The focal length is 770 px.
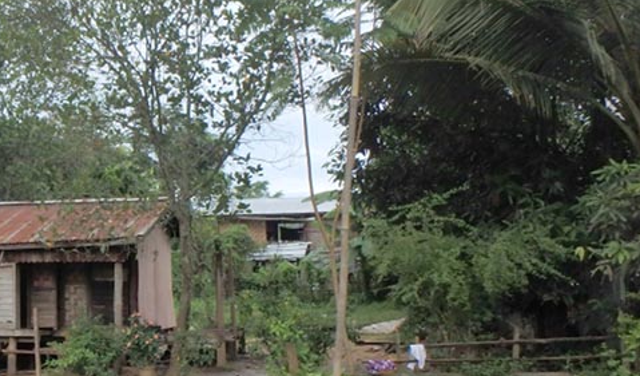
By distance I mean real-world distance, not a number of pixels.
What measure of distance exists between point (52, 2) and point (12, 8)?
0.63m

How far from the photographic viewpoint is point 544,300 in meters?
10.3

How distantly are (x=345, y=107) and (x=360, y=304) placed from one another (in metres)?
12.6

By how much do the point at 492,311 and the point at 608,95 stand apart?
3.12 m

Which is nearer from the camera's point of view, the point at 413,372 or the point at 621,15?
the point at 621,15

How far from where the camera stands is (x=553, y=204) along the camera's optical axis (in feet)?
32.4

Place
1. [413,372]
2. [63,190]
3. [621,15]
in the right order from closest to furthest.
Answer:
[621,15] < [413,372] < [63,190]

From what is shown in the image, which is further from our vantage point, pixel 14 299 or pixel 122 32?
pixel 14 299

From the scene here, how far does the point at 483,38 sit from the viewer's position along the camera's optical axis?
866 centimetres

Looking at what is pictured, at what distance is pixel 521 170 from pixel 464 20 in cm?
288

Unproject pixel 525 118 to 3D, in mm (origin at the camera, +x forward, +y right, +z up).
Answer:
(10622, 2863, 966)

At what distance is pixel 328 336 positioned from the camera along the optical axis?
1005 cm

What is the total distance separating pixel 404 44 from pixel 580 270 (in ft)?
12.7

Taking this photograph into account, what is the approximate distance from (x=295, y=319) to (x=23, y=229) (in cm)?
532

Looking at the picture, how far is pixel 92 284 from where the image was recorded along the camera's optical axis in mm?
12926

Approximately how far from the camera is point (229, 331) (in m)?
13.2

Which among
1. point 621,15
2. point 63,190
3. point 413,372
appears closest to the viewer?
point 621,15

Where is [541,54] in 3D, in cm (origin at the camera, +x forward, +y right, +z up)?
(899, 261, 157)

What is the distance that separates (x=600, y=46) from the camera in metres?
8.28

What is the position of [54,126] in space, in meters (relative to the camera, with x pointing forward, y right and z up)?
(10.96, -3.79, 0.87)

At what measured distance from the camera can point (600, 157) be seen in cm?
1056

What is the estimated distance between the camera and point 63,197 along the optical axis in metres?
11.4

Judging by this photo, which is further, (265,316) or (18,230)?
(18,230)
